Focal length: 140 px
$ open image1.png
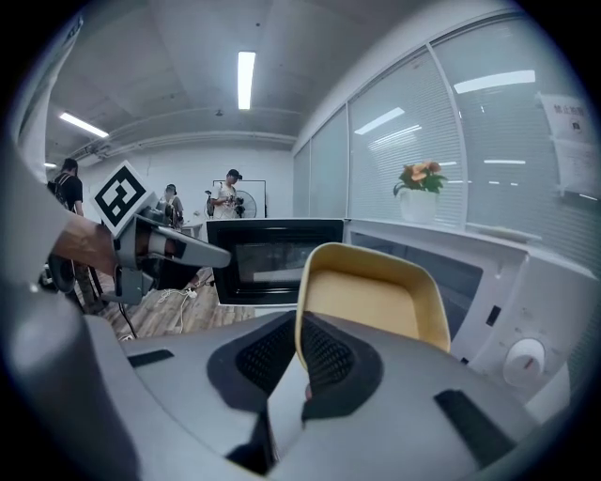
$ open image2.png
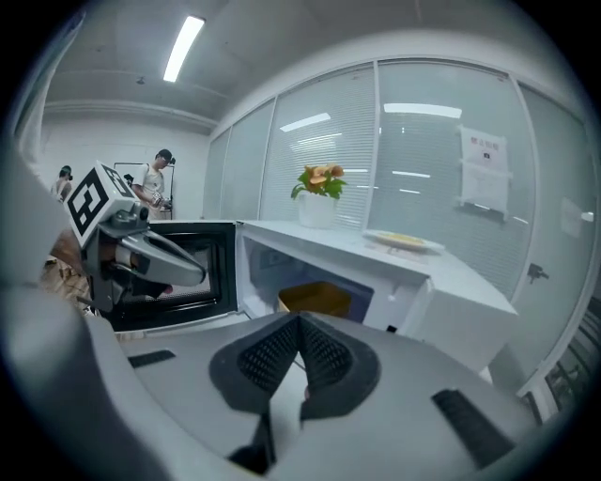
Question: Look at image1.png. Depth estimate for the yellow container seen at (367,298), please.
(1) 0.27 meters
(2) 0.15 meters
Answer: (2) 0.15 meters

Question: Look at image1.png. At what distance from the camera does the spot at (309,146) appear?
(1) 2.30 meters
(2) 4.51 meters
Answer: (1) 2.30 meters

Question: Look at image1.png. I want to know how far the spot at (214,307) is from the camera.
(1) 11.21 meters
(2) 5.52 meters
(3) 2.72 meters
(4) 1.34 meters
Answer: (4) 1.34 meters

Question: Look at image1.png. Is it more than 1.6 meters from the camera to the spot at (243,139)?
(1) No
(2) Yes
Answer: (2) Yes

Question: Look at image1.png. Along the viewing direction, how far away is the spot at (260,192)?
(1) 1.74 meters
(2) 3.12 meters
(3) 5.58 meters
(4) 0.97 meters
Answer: (2) 3.12 meters

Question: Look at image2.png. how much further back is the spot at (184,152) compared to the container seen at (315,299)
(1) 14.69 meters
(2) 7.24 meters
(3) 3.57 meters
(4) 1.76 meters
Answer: (4) 1.76 meters

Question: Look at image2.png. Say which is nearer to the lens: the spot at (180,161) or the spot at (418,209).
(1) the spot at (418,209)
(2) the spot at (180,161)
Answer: (1) the spot at (418,209)

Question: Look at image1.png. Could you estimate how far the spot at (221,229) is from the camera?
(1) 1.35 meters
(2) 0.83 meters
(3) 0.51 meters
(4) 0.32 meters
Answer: (4) 0.32 meters

